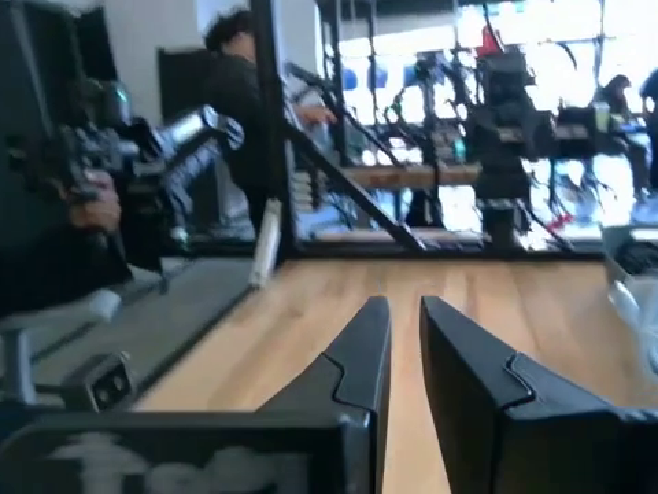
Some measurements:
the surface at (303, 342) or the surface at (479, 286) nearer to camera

the surface at (303, 342)

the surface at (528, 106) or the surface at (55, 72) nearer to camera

the surface at (528, 106)

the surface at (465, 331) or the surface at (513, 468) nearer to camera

the surface at (513, 468)

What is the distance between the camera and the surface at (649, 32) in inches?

~127.8 inches

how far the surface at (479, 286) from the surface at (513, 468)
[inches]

~23.3 inches

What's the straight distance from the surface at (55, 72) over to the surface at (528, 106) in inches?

~117.1 inches

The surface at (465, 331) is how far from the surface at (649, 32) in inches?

~172.0 inches

